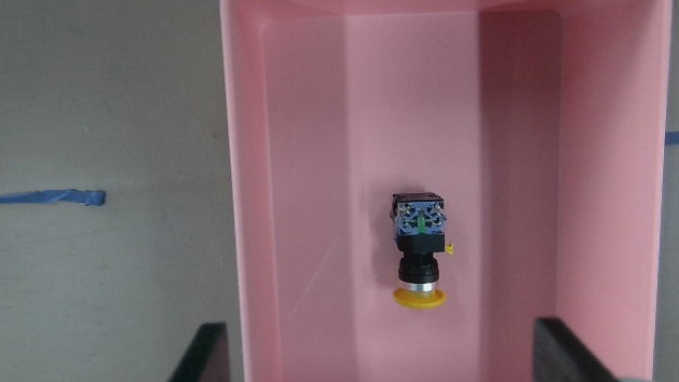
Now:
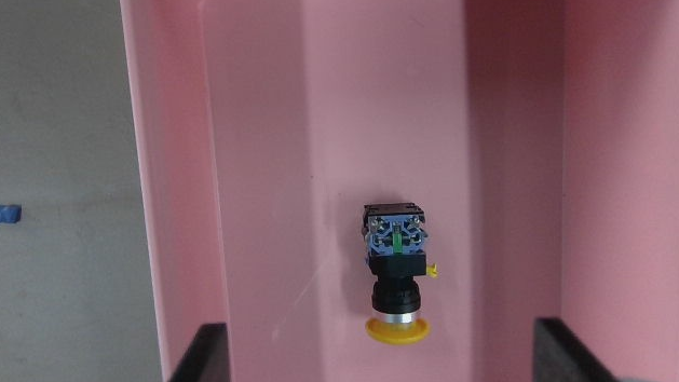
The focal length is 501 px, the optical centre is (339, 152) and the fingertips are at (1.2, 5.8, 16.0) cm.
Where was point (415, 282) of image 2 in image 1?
[434, 258]
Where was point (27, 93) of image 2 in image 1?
[115, 98]
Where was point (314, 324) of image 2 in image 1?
[349, 293]
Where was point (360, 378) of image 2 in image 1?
[386, 339]
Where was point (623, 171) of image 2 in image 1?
[608, 168]
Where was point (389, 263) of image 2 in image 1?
[414, 241]
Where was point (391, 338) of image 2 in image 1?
[414, 303]
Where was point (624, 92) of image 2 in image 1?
[609, 104]
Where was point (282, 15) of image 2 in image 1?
[328, 36]
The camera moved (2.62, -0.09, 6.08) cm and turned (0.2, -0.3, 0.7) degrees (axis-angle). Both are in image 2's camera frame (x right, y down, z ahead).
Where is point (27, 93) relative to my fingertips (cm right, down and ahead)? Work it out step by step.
Same point in image 1: (115, 98)
Lens distortion: small
Without the rotation = (115, 98) rotated by (-0.2, 0.3, -0.7) degrees = (118, 103)
Disparity in x = 118 − 27 = 91 px
Pixels from centre = 118 − 339 = -221 px
Depth = (focal length × move right − pixels from centre × move ahead) / disparity = (501 × 2.62 − (-221) × 6.08) / 91 = (1312.62 − (-1343.68)) / 91 = 2656.3 / 91 = 29.2 cm
Right of the camera = (x − centre x) × depth / focal length = (27 − 339) × 29.2 / 501 = -18.2 cm
Down from the camera = (y − centre y) × depth / focal length = (93 − 152) × 29.2 / 501 = -3.4 cm
From the fingertips = (right, down, depth) − fingertips = (-18.2, -3.4, 29.2) − (1.2, 5.8, 16.0) = (-19.4, -9.2, 13.2) cm
Between the fingers? no
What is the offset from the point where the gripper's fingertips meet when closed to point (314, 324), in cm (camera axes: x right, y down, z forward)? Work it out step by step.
Same point in image 1: (349, 293)
Lens distortion: small
Without the rotation = (349, 293) rotated by (-0.2, 0.3, -0.7) degrees = (353, 295)
Disparity in x = 353 − 314 = 39 px
Pixels from centre = 353 − 339 = 14 px
Depth = (focal length × move right − pixels from centre × move ahead) / disparity = (501 × 2.62 − 14 × 6.08) / 39 = (1312.62 − 85.12) / 39 = 1227.5 / 39 = 31.5 cm
Right of the camera = (x − centre x) × depth / focal length = (314 − 339) × 31.5 / 501 = -1.6 cm
Down from the camera = (y − centre y) × depth / focal length = (324 − 152) × 31.5 / 501 = 10.8 cm
From the fingertips = (right, down, depth) − fingertips = (-1.6, 10.8, 31.5) − (1.2, 5.8, 16.0) = (-2.8, 5.0, 15.5) cm
Between the fingers? no
